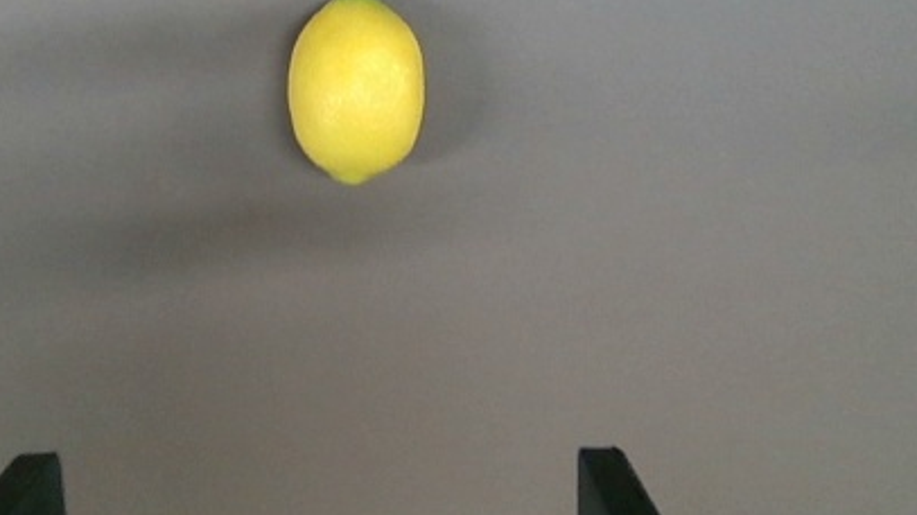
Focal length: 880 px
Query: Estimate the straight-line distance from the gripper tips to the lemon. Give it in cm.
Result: 24.6
